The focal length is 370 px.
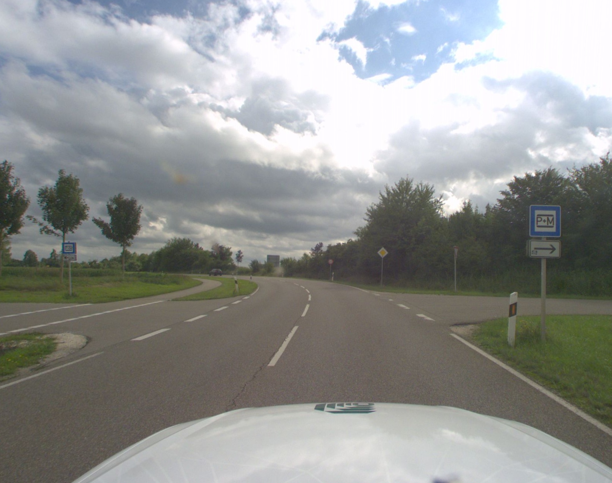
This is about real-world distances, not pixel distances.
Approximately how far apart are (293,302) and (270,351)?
998 centimetres

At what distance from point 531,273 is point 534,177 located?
7.27 m

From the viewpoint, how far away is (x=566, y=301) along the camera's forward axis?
48.5ft

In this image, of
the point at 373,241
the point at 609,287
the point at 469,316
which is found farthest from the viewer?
the point at 373,241

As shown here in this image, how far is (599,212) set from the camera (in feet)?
62.1

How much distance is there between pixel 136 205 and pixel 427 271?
24.1m

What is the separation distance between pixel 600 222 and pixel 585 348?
58.4ft

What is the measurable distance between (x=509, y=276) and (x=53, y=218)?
27.6 m

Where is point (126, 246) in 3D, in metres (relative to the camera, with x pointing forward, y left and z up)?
(31.48, 14.40, -0.52)

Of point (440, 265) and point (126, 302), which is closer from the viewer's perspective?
point (126, 302)

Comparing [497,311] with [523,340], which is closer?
[523,340]

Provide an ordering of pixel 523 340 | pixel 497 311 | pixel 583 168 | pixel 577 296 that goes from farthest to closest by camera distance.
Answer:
pixel 583 168 → pixel 577 296 → pixel 497 311 → pixel 523 340

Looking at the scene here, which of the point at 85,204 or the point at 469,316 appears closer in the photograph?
the point at 469,316

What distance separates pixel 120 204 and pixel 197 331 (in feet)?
81.9

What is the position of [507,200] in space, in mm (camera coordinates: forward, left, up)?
(26585, -15412, 3087)

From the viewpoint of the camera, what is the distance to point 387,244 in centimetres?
3142

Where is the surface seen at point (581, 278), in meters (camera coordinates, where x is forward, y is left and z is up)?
(19.26, -15.69, -2.08)

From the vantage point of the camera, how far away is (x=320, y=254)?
202ft

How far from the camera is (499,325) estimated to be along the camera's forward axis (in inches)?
336

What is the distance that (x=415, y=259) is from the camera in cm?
2872

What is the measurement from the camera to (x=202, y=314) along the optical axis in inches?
517

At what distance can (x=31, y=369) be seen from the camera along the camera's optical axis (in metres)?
6.32

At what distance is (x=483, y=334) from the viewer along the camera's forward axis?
23.9 ft
